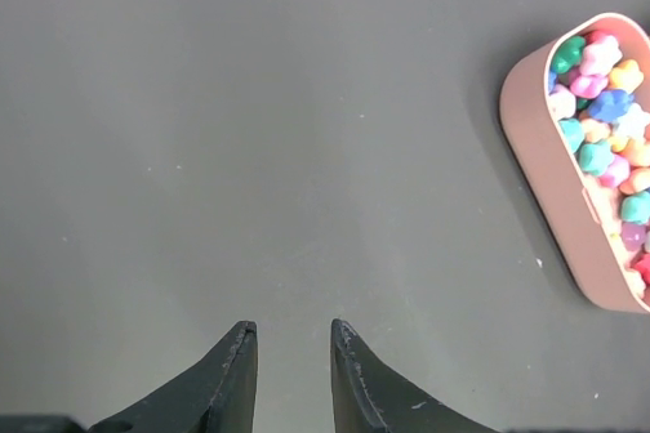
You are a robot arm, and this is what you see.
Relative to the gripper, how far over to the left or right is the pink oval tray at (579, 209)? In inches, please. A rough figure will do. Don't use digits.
right seven inches
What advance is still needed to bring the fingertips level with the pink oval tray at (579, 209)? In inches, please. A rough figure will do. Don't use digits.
six inches
